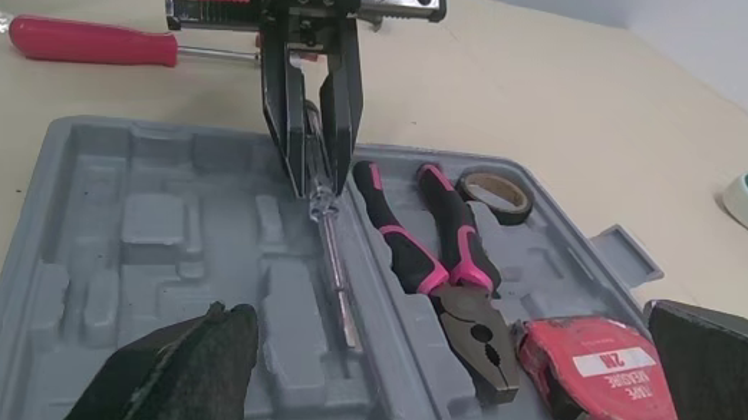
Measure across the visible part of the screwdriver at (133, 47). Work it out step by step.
Real span ≈ 2.1 cm
Edges: (131, 65), (135, 30)
Span in the image = √((135 - 131)² + (65 - 30)²) = 35 px
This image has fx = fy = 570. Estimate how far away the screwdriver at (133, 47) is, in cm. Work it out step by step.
Depth = focal length · real span / span in the image = 570 · 2.1 / 35 = 34.2 cm
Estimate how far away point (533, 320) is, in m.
0.234
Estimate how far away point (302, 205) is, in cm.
25.3
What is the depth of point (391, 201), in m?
0.289
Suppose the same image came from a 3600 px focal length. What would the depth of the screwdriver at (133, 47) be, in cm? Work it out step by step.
Depth = focal length · real span / span in the image = 3600 · 2.1 / 35 = 216.0 cm
